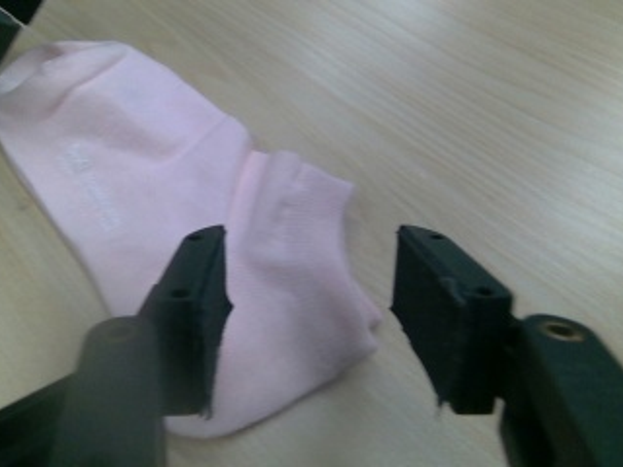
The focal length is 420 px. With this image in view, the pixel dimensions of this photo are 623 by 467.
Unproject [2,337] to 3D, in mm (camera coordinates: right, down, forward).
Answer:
(-97, 33, 125)

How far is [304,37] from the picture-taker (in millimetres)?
233

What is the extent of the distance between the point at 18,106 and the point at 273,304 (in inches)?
5.55

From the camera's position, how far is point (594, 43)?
0.262m

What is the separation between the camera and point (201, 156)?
0.548ft

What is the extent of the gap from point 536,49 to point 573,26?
42 mm

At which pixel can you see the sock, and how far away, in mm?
[145, 166], 163 mm

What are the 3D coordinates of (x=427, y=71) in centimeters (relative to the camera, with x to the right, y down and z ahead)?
(6.0, -8.6, 22.9)

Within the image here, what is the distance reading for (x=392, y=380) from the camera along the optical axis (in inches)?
5.36

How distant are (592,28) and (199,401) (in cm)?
31.7

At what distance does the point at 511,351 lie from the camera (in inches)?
2.86

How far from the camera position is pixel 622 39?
26.8 cm

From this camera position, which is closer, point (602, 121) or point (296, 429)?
point (296, 429)

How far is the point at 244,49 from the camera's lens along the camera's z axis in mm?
221

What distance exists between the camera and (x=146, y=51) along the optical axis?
0.693 ft

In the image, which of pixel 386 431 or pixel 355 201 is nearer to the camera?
pixel 386 431

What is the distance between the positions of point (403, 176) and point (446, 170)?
2.0 centimetres

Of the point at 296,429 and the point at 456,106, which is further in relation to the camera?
the point at 456,106
